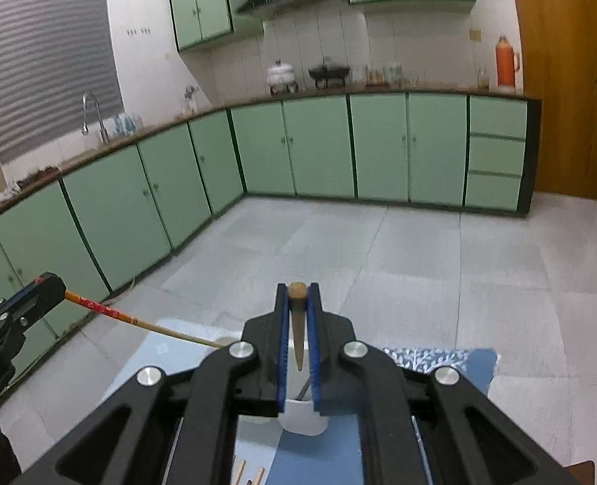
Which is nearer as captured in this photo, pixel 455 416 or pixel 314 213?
pixel 455 416

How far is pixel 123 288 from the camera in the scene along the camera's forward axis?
150.3 centimetres

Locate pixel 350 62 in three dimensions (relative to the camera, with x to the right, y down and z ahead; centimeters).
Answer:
(40.9, -137.8, 194.8)

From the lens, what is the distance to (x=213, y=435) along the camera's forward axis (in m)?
0.050

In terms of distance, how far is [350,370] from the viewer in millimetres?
75

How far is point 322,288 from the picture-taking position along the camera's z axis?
136.3 centimetres

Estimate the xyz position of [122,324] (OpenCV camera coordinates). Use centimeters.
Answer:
(-89.8, 43.6, 128.7)

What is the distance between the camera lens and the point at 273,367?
0.077 metres

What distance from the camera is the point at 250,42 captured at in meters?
2.167

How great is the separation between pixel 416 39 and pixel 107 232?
7.780ft

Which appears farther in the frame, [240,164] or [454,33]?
[240,164]

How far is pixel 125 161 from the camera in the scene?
4.448 feet

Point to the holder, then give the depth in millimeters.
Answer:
[304, 419], 298 millimeters

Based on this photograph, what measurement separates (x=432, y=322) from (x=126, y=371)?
41.68 inches

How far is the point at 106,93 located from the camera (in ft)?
5.215

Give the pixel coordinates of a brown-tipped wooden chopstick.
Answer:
(299, 335)

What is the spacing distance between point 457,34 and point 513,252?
1531 mm

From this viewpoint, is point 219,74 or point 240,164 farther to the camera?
point 219,74

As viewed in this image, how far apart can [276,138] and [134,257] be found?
1.250m
